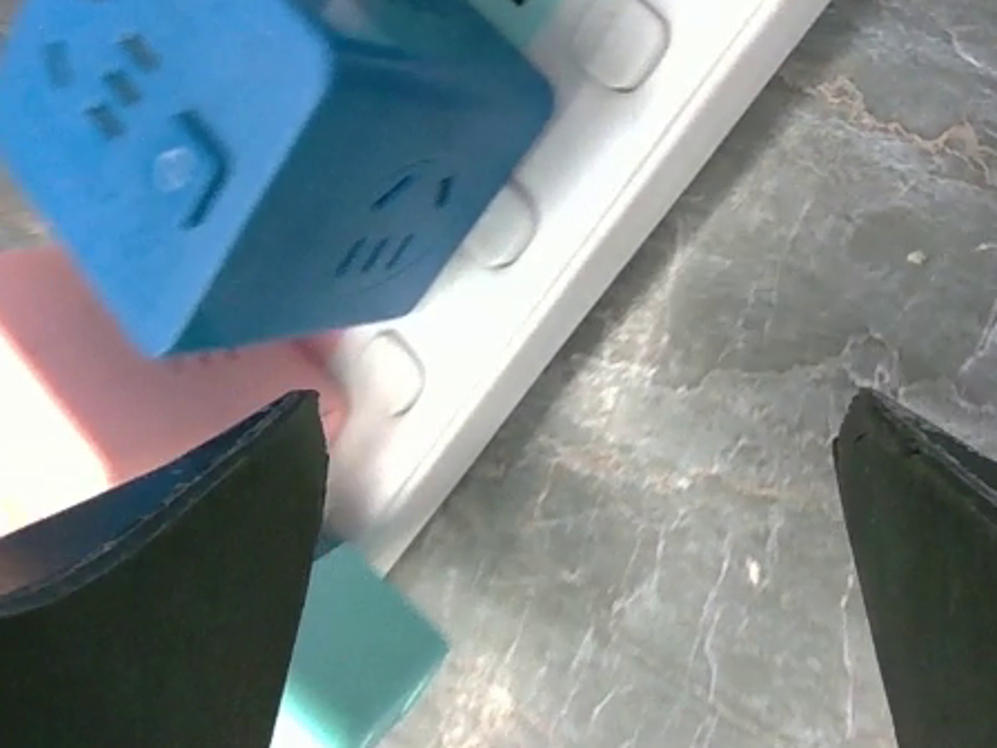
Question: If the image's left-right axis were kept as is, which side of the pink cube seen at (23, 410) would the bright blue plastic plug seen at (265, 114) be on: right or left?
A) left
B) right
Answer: B) right

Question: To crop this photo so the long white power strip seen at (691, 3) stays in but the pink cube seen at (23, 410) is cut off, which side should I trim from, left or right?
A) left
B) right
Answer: A) left

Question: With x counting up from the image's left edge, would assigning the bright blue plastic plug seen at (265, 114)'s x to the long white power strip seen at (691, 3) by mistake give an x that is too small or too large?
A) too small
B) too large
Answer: A) too small

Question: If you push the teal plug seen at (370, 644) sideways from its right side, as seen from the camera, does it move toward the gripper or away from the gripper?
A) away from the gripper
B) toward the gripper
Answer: A) away from the gripper

